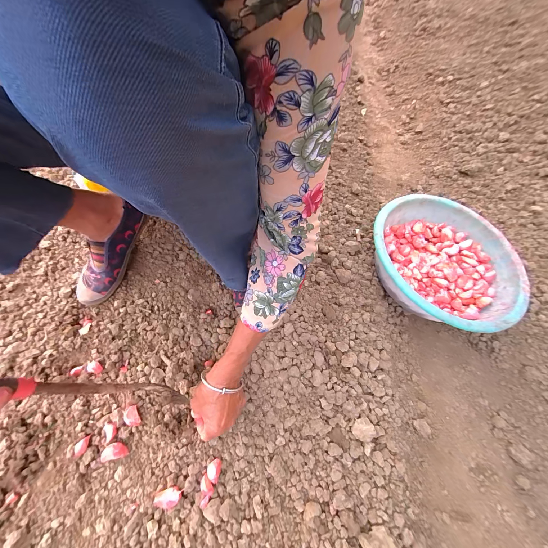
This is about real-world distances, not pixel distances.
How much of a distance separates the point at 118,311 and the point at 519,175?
1117mm

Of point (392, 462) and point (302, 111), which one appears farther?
point (392, 462)

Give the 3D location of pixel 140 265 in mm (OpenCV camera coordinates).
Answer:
(-304, -20, 535)

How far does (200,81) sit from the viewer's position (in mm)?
113

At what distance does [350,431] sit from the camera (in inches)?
15.89

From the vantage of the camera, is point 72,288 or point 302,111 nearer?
point 302,111

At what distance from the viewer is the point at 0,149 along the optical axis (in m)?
0.284

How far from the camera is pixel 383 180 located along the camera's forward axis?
2.383 feet

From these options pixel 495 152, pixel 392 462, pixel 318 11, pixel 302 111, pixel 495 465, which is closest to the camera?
pixel 318 11

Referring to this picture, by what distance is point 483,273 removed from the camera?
51.2 centimetres

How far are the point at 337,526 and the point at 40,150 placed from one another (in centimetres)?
68.6

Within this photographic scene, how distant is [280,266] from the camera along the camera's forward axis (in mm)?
280

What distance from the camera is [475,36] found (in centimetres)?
109.6

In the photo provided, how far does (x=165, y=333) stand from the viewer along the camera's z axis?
47.3cm

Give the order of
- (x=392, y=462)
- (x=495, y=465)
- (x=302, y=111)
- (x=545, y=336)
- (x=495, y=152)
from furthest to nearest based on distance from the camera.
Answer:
(x=495, y=152) → (x=545, y=336) → (x=495, y=465) → (x=392, y=462) → (x=302, y=111)

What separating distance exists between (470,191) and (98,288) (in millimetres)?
954

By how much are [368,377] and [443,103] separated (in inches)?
39.53

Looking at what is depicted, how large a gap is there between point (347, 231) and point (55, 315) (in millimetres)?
658

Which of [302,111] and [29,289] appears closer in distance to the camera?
[302,111]

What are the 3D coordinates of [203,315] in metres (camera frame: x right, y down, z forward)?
(-0.146, 0.086, 0.486)

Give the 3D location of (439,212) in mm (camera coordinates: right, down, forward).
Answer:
(394, -146, 558)

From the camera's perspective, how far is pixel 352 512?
363 mm

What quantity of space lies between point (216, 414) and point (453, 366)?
48.6 cm
